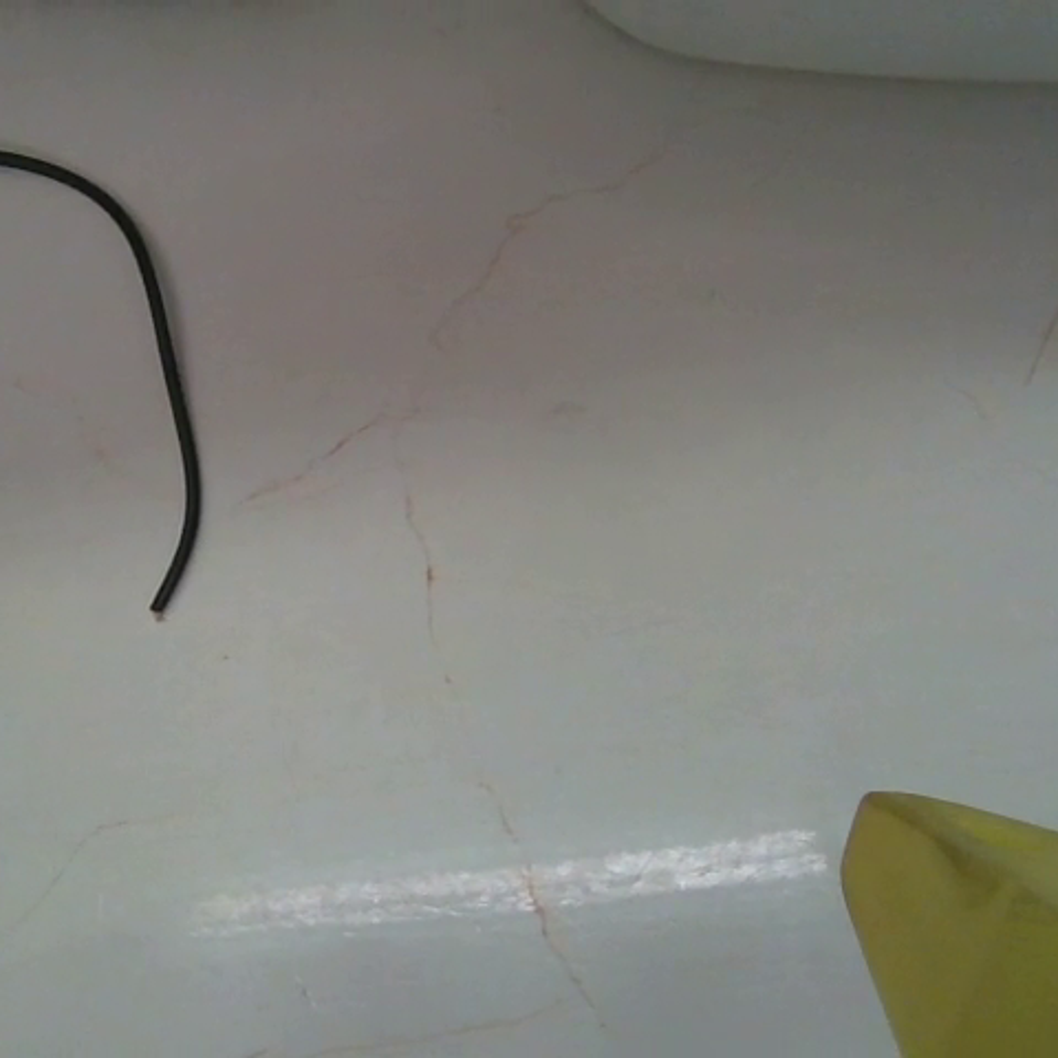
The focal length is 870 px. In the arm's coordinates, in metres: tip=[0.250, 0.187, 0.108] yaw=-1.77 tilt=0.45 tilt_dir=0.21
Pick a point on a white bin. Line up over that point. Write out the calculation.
White bin: pixel (851, 34)
Where the gripper would land: (499, 662)
Error right in the image ≈ 0.058 m
Error up in the image ≈ 0.111 m
Image right, in the arm's axes = (cos(yaw), sin(yaw)) = (cos(-1.77), sin(-1.77)) = (-0.198, -0.980)
Image up, in the arm's axes = (-sin(yaw), cos(yaw)) = (0.980, -0.198)
Move = error right · image right + error up · image up = 0.058 · (-0.198, -0.980) + 0.111 · (0.980, -0.198) = (0.097, -0.079) m
New position = tip + move = (0.250, 0.187) + (0.097, -0.079) = (0.347, 0.108) m
Length of the move = √(0.097² + (-0.079)²) = 0.125 m
Lined up before moving (within 0.02 m)? 0.125 ≥ 0.02, so no
